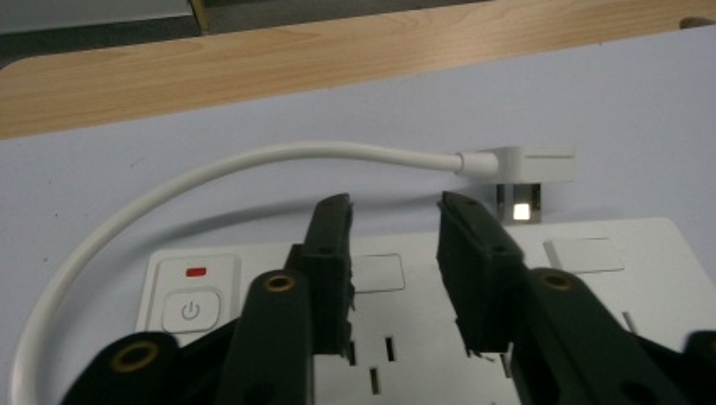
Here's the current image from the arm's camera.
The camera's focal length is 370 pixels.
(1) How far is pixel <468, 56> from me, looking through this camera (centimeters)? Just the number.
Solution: 28
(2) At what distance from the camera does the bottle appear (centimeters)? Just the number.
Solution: no bottle in view
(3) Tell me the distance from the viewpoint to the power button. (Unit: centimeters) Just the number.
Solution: 12
